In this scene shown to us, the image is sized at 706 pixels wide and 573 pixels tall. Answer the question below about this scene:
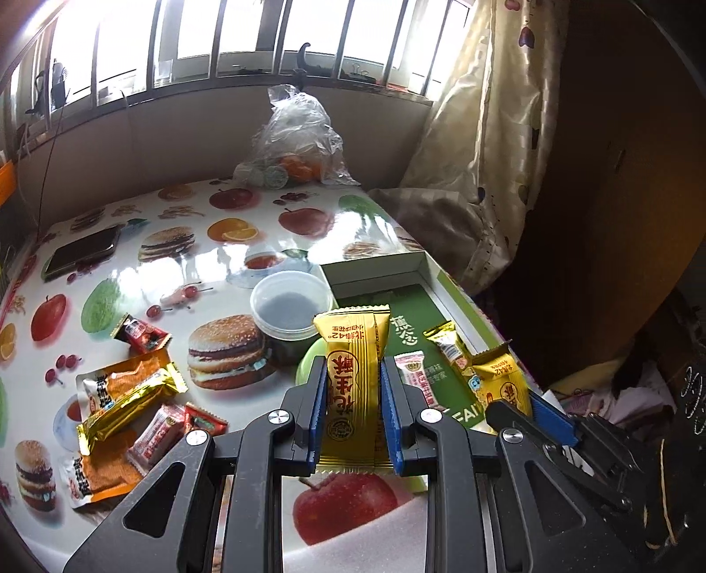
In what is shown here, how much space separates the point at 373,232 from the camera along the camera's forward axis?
1.373 ft

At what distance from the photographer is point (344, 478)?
181 millimetres

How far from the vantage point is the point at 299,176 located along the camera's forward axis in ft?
1.586

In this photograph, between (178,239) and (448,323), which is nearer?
(448,323)

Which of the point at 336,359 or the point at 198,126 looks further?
the point at 198,126

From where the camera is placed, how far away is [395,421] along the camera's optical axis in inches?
3.04

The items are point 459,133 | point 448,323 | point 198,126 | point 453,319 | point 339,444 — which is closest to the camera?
point 339,444

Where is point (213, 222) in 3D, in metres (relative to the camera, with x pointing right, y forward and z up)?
(-0.214, 0.374, 0.115)

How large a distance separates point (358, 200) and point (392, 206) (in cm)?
21.9

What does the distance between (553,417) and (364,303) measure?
8.97 inches

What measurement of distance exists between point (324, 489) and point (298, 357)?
117 mm

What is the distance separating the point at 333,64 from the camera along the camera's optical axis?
0.458 metres

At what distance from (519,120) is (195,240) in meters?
0.723

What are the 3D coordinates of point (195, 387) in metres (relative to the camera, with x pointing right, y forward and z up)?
(-0.140, 0.206, -0.082)

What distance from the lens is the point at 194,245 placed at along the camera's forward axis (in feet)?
1.089

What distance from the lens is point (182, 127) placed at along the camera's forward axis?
0.396 metres

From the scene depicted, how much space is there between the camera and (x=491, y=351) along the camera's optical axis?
0.151 metres

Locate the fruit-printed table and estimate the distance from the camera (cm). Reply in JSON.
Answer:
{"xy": [246, 211], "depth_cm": 40.8}

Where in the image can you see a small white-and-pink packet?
(416, 378)
